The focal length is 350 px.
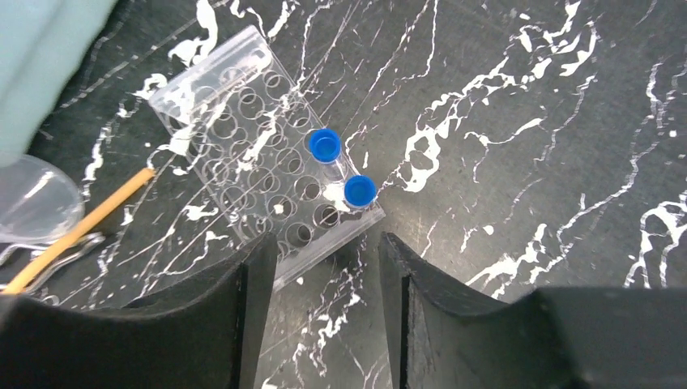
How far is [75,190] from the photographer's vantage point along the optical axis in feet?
0.768

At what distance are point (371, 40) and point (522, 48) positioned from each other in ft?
0.324

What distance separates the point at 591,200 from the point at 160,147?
28.5 cm

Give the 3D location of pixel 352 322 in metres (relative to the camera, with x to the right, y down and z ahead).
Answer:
(0.005, 0.081, 0.227)

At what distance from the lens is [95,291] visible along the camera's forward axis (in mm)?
233

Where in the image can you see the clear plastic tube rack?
(235, 146)

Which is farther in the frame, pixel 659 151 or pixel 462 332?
pixel 659 151

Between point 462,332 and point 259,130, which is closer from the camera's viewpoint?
point 462,332

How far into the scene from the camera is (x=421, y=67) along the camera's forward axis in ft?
0.755

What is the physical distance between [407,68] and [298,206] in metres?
0.115

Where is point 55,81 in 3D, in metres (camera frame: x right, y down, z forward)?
(-0.184, -0.074, 0.221)

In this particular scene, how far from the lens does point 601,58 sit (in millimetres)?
226

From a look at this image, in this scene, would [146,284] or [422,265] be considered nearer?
[422,265]

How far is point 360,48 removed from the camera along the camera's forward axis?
23.2 centimetres

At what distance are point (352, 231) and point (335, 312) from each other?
55 millimetres

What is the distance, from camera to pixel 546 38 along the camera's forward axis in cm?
22.8

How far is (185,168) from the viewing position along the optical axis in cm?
23.3

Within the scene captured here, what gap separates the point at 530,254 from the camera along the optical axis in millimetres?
224
